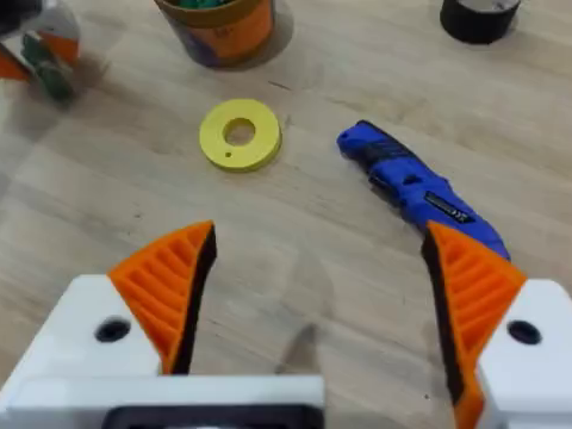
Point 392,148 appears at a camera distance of 0.43 metres.
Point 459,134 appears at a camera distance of 0.47 metres.
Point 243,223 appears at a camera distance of 0.46 metres.
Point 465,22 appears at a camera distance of 0.49 metres.
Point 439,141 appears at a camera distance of 0.47 metres.
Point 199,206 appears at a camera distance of 0.47 metres.
